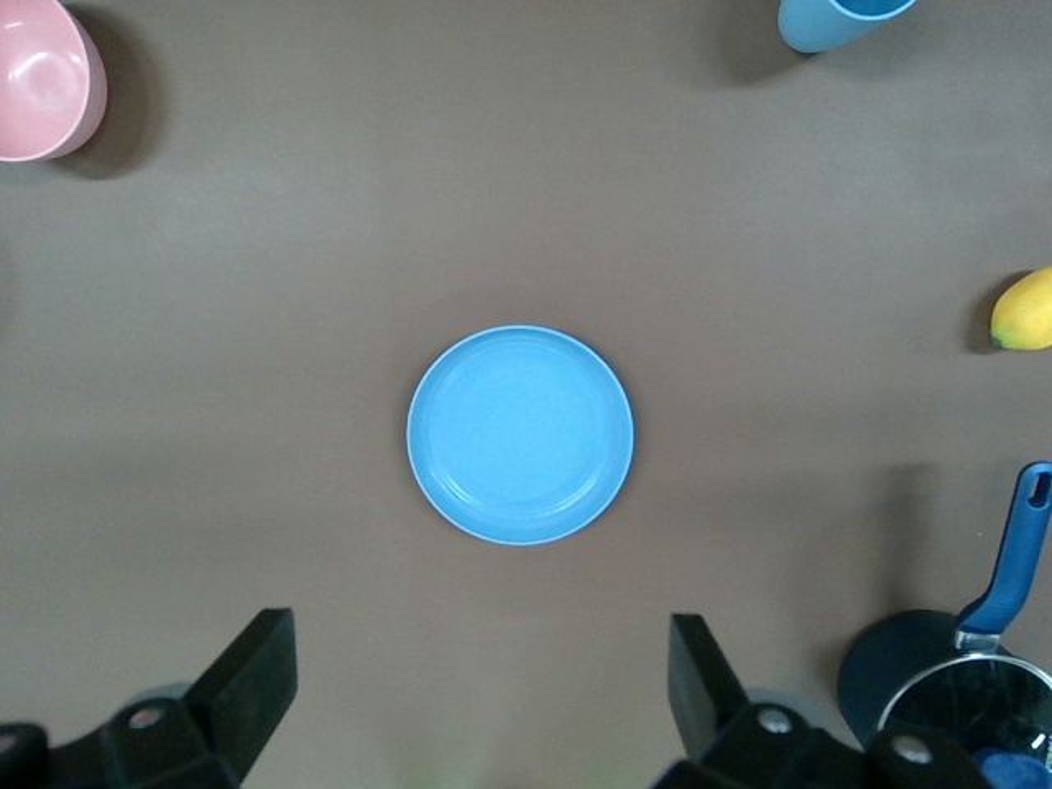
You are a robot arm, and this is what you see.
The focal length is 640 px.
Along the viewing direction, how far away is the bowl?
[A] 183.8 centimeters [B] 80.0 centimeters [C] 121.3 centimeters [D] 52.8 centimeters
Answer: [D]
Along the viewing direction, how far away is the blue plate?
[A] 28.9 centimeters [B] 57.3 centimeters [C] 40.7 centimeters [D] 20.6 centimeters
Answer: [B]
Does the blue plate measure less than 10 centimeters from side to side?
[A] Yes [B] No
Answer: [B]
What is the direct line distance between the bowl at (53, 86) and the blue plate at (520, 415)?
[A] 93.7 centimeters [B] 24.6 centimeters [C] 48.0 centimeters [D] 182.7 centimeters
Answer: [C]
